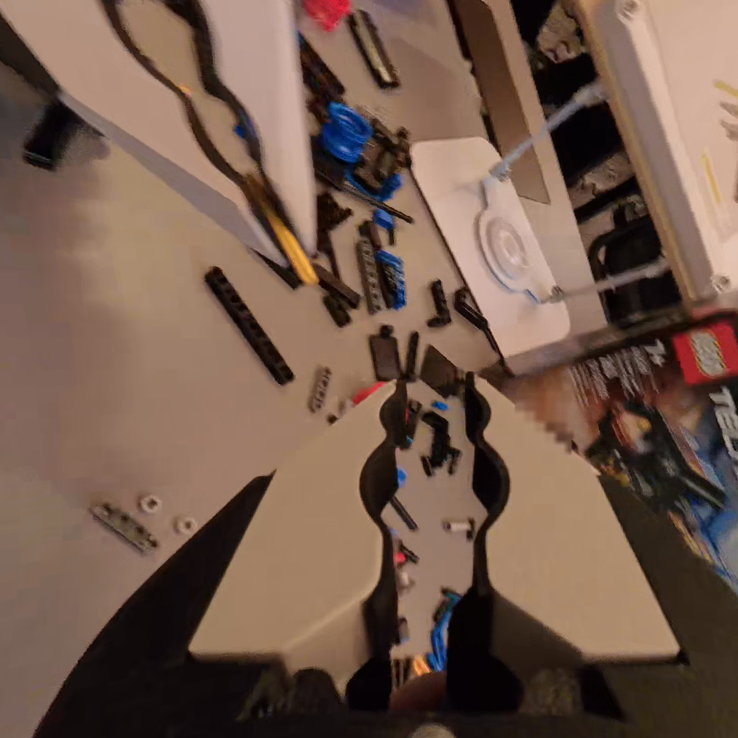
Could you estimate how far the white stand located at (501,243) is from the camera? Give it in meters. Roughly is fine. About 0.46 meters.
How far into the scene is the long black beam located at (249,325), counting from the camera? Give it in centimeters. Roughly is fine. Depth: 27 centimeters.
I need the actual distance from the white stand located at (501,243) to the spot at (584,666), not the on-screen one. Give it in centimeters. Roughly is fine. It's about 45 centimeters.
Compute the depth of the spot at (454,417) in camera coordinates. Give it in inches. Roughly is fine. Around 14 inches.
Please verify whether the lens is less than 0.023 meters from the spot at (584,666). no
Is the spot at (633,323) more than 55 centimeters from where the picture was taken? no
